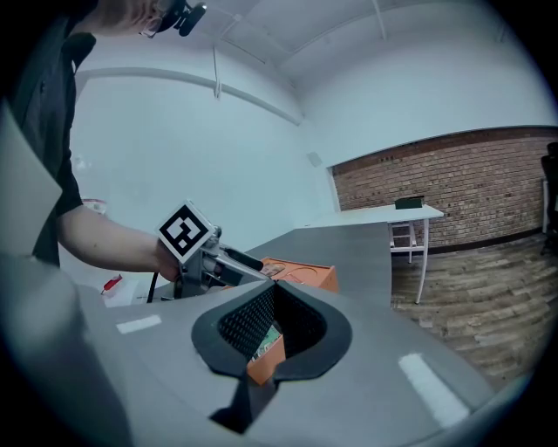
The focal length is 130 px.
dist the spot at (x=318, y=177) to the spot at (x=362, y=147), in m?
Close to 0.68 m.
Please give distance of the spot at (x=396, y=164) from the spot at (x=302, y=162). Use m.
About 1.18 m.
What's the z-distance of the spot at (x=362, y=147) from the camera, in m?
Roughly 1.33 m.
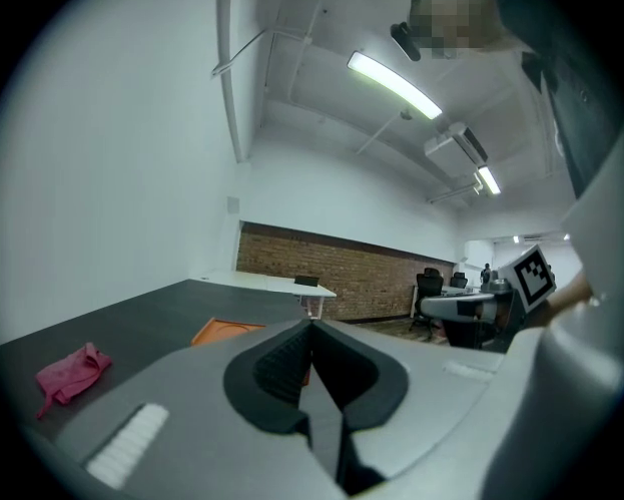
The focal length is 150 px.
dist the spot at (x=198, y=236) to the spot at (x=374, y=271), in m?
Close to 2.49 m.
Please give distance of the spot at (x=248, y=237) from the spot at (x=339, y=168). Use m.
About 1.72 m.
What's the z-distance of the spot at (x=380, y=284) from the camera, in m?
Roughly 2.53 m.
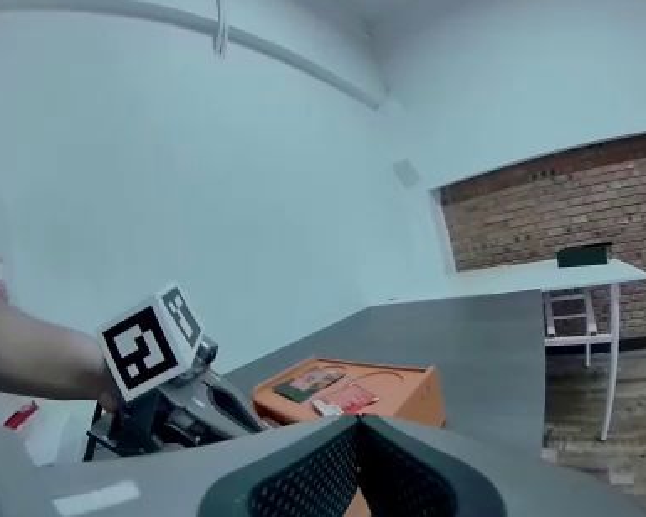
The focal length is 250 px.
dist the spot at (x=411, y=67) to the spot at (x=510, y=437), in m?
Close to 2.29 m.
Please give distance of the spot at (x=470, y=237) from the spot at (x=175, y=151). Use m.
About 1.80 m.
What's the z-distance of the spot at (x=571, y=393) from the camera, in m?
Roughly 0.85 m.
